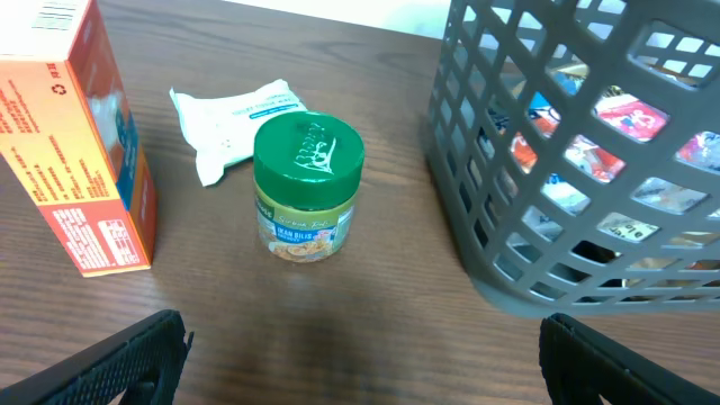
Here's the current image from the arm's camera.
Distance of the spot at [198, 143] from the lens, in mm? 281 mm.
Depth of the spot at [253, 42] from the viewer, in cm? 46.4 cm.
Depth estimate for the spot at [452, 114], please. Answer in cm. 27.1 cm.
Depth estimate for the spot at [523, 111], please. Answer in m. 0.177 m.
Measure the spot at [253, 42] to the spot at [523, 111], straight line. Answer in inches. 15.5 in.
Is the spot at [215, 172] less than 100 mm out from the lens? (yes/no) No.
